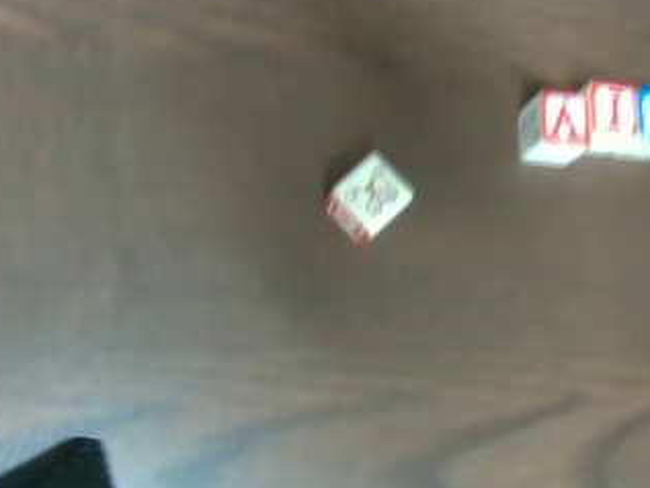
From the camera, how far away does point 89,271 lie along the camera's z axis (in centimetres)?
32.9

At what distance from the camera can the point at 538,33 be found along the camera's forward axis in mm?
389

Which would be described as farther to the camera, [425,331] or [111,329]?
[425,331]

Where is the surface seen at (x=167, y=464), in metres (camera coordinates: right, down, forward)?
(-0.072, 0.102, 0.318)

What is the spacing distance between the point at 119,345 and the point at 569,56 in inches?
11.76

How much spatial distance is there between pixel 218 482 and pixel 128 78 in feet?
0.667

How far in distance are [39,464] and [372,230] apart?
0.244 meters

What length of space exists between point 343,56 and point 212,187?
0.103m

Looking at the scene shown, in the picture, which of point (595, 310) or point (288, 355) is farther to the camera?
point (595, 310)

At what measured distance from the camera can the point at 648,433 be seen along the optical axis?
353 millimetres

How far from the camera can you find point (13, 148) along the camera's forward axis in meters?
0.334

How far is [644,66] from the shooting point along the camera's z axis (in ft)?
1.299

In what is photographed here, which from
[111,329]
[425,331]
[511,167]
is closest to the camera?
[111,329]

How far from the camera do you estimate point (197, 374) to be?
1.073ft

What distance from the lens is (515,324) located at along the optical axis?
0.354 meters

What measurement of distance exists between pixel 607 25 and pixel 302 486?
32.4 centimetres

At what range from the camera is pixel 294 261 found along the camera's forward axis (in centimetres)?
34.3

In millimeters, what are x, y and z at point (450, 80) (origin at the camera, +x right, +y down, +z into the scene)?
(72, -93, 374)

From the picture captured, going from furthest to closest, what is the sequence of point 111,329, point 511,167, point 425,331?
1. point 511,167
2. point 425,331
3. point 111,329

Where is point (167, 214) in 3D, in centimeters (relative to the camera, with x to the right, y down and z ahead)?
(-7.6, -1.5, 33.9)

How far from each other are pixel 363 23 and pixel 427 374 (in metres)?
0.196

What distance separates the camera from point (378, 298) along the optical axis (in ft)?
1.135

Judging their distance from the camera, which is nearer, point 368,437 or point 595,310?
point 368,437
